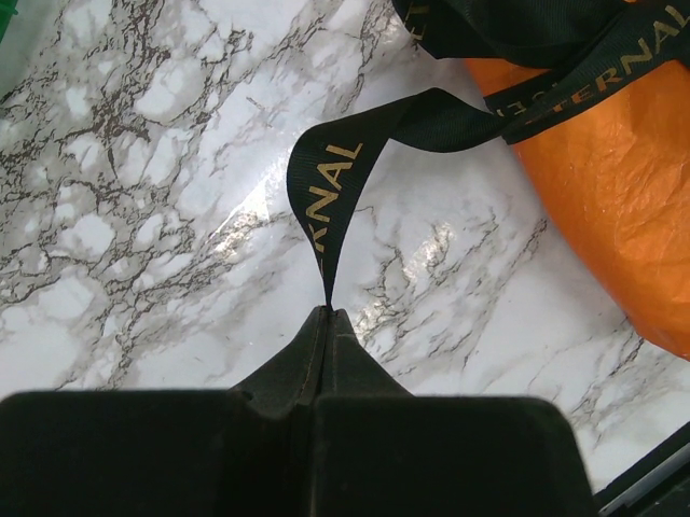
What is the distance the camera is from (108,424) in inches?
1.28

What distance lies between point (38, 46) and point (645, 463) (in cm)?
43.2

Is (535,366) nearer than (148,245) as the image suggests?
No

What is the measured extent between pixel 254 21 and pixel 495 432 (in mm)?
220

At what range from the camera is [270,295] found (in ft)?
0.797

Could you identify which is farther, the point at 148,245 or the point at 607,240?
the point at 148,245

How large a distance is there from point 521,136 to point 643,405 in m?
0.208

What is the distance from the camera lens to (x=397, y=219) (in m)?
0.230

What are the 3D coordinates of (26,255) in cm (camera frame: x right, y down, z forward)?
(-18.1, -0.4, 23.5)

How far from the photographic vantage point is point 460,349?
0.254m

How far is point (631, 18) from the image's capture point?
0.459 feet

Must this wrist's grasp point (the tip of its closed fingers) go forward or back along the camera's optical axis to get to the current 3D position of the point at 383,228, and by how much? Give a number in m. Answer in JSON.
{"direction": "forward", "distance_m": 0.082}

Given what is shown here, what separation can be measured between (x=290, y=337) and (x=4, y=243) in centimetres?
16.8

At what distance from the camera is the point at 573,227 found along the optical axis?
7.62 inches

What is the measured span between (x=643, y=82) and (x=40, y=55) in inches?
10.61

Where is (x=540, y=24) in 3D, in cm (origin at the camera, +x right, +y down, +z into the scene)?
(6.8, -8.4, 14.6)

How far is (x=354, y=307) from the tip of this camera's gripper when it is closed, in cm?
9.7

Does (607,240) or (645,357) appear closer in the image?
(607,240)

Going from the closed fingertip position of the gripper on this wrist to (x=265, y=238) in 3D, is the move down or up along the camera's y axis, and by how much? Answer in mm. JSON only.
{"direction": "up", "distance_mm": 33}

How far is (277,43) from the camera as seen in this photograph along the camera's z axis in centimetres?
20.4

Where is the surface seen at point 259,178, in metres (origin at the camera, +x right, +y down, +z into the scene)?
(-0.047, -0.045, 0.223)

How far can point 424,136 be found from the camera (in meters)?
0.166

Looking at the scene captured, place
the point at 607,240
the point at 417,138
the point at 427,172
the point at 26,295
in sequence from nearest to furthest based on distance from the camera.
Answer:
the point at 417,138 → the point at 607,240 → the point at 427,172 → the point at 26,295

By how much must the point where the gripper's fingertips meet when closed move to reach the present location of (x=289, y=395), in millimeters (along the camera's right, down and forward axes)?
(-4, 4, -75)

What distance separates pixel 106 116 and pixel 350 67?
127 millimetres

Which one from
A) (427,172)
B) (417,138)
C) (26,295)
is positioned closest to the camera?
(417,138)

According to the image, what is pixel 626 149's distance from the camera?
168 mm
